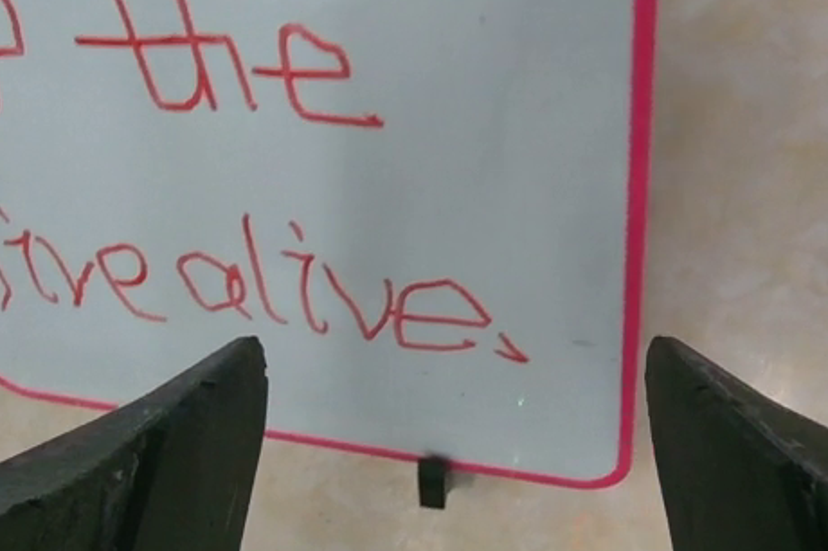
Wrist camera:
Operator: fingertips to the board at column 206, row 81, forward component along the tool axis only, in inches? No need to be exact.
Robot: About 5 in
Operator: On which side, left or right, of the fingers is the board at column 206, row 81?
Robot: Left
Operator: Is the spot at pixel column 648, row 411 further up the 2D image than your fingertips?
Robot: No
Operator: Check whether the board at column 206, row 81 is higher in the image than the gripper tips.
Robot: Yes
